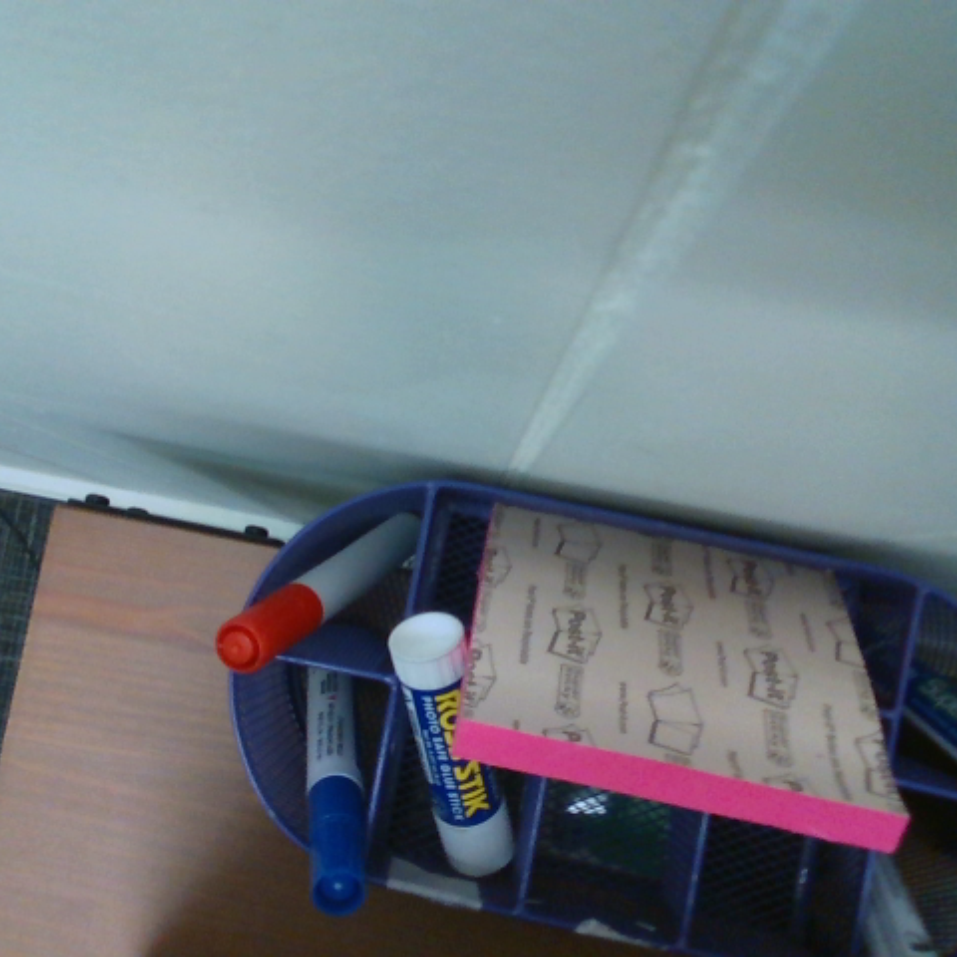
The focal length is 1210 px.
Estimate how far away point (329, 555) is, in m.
0.38
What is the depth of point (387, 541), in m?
0.40
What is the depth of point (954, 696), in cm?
34.5
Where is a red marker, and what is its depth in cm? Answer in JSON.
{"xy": [286, 617], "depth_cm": 32.0}
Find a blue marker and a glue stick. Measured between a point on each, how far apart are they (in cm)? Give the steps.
Blue marker: at (333, 782), depth ≈ 33.0 cm
Glue stick: at (427, 646), depth ≈ 31.0 cm
Offset across the image ≈ 4.7 cm
Depth offset = 33.0 - 31.0 = 2.0 cm
Distance = √(offset across the image² + depth offset²) = √(4.7² + 2.0²) = 5.1 cm
